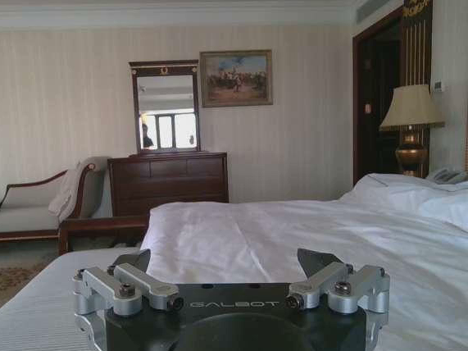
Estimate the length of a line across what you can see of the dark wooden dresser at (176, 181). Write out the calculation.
Real size ~ 114.9 cm
Edges: (110, 187), (227, 178)
Size in pixels = sqrt((227 - 110)**2 + (187 - 178)**2) = 117 px
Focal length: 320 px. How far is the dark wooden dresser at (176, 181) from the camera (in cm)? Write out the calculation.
Distance = focal length * real size / size in pixels = 320 * 114.9 / 117 = 314.3 cm
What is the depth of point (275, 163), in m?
3.748
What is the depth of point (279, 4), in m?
3.556
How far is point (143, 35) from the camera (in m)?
3.483
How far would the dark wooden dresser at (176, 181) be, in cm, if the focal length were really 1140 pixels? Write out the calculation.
Distance = focal length * real size / size in pixels = 1140 * 114.9 / 117 = 1119.5 cm
